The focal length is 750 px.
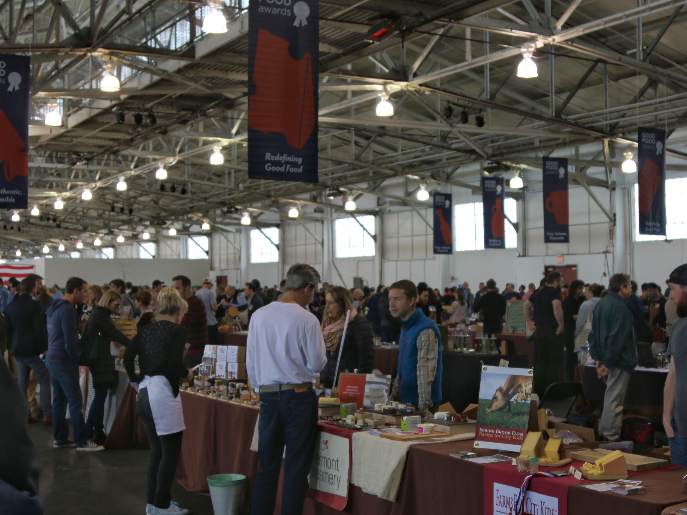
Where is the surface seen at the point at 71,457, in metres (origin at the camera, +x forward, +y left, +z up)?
(6.82, 2.44, -1.80)

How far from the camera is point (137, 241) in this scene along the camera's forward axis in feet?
151

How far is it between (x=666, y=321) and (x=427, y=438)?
25.9 feet

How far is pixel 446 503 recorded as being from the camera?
3.39 m

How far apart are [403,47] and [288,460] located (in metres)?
6.71

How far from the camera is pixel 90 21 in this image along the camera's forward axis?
8.85 meters

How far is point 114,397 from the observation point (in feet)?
24.6

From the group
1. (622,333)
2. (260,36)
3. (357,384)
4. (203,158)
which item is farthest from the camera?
(203,158)

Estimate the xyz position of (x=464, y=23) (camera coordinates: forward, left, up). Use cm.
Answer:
(765, -124, 241)

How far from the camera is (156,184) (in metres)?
26.9

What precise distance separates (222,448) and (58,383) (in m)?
2.45

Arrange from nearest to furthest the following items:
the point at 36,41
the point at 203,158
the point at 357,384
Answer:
the point at 357,384, the point at 36,41, the point at 203,158

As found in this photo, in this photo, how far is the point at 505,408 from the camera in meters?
3.48

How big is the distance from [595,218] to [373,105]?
6.57m

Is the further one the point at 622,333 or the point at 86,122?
the point at 86,122

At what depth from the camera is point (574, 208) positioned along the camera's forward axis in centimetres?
1993

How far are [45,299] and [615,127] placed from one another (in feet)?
37.2

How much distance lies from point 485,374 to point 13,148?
21.2ft

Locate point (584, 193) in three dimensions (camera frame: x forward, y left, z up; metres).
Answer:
(19.63, -6.39, 1.70)

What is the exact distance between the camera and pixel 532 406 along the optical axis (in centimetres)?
365

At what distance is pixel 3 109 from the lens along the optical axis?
8.04 m

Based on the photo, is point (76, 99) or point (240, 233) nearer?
point (76, 99)
